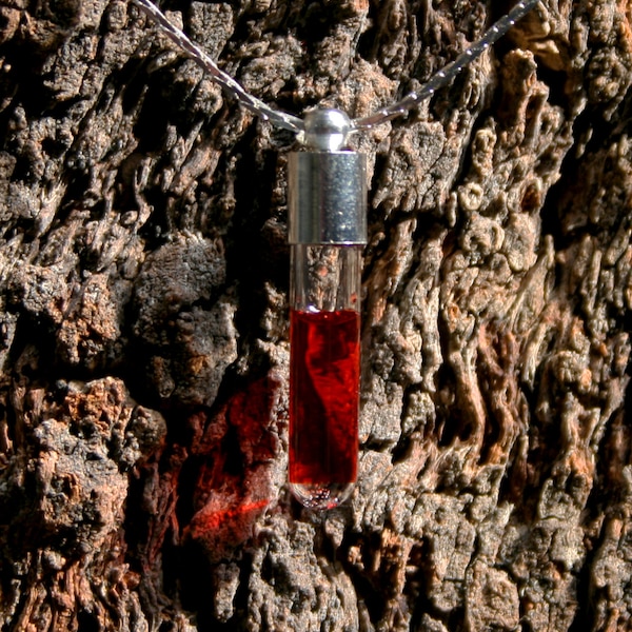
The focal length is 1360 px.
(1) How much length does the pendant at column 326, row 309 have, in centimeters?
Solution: 4.1
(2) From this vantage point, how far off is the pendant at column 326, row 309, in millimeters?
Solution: 140
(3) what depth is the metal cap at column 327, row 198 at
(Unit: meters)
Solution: 0.135
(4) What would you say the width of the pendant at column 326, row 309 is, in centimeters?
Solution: 0.7
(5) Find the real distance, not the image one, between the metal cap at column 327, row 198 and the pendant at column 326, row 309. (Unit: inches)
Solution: 0.5
